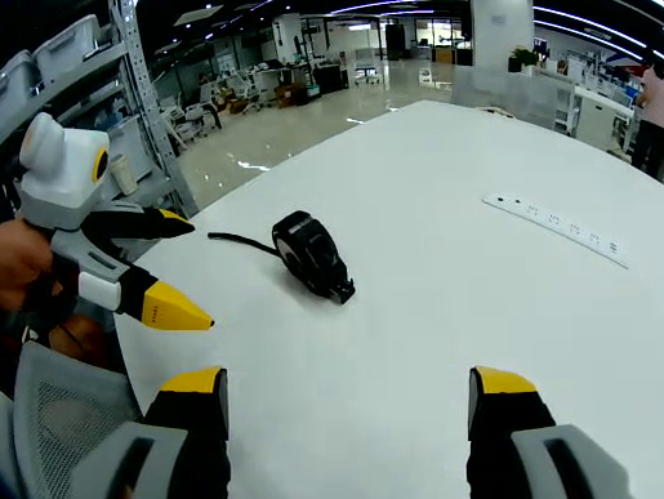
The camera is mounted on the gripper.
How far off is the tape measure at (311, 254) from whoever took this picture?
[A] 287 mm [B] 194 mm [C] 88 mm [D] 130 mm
[A]
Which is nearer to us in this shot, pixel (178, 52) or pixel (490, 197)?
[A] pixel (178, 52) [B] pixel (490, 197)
[B]
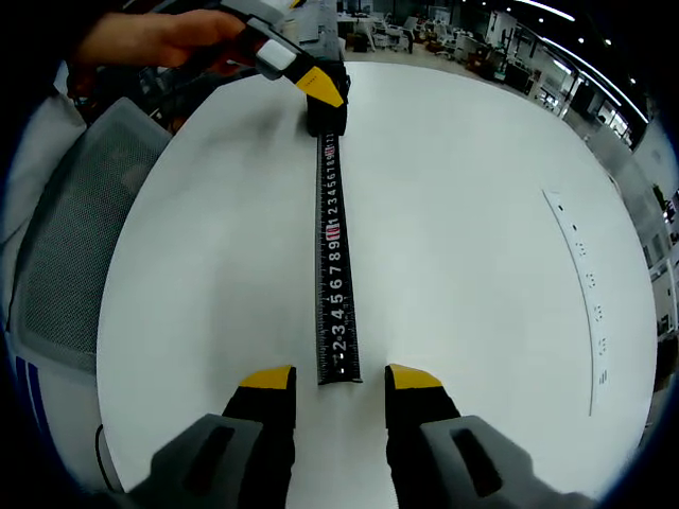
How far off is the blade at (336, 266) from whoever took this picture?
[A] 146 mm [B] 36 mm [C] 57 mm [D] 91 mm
[A]
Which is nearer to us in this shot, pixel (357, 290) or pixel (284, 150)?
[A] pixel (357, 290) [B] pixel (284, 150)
[A]
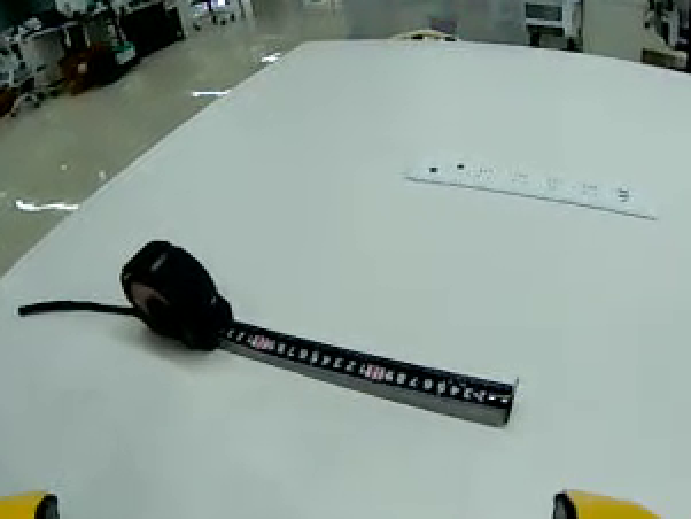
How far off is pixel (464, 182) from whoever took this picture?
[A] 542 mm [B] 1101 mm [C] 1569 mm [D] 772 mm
[A]
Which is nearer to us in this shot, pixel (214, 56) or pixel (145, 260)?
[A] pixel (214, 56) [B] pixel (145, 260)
[B]
